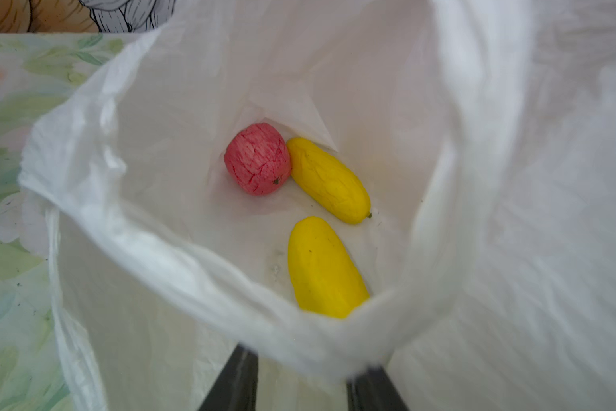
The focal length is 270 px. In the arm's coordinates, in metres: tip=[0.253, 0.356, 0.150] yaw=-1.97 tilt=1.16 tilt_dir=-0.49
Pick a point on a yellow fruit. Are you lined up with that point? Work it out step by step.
Yellow fruit: pixel (328, 285)
Where the gripper would land if it went straight down: (260, 387)
Offset right in the picture ~ 0.042 m
Offset up in the picture ~ 0.057 m
Picture right, in the arm's axes = (cos(yaw), sin(yaw)) = (cos(-1.97), sin(-1.97)) = (-0.389, -0.921)
Picture up, in the arm's axes = (-sin(yaw), cos(yaw)) = (0.921, -0.389)
Move = offset right * picture right + offset up * picture up = 0.042 * (-0.389, -0.921) + 0.057 * (0.921, -0.389) = (0.036, -0.061) m
Goal = tip + move = (0.253, 0.356) + (0.036, -0.061) = (0.289, 0.295) m
Length of the move = sqrt(0.036**2 + (-0.061)**2) = 0.071 m
Lined up (within 0.02 m)? 0.071 >= 0.02, so no
